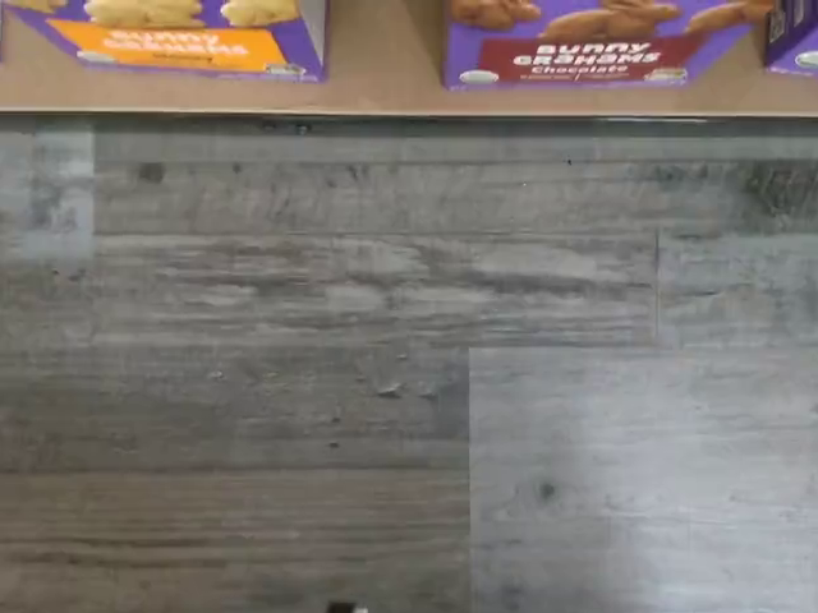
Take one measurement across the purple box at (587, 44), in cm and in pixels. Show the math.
True span ≈ 13.6 cm
Opposite edges: (447, 44), (734, 44)
Span in the image = 734 - 447 = 287 px
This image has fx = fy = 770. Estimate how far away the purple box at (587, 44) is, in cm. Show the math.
Distance = focal length × true span / span in the image = 770 × 13.6 / 287 = 36.5 cm
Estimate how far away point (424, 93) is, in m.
0.444
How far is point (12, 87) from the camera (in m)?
0.440
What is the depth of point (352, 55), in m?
0.443
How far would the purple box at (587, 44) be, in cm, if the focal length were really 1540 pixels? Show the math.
Distance = focal length × true span / span in the image = 1540 × 13.6 / 287 = 73.0 cm
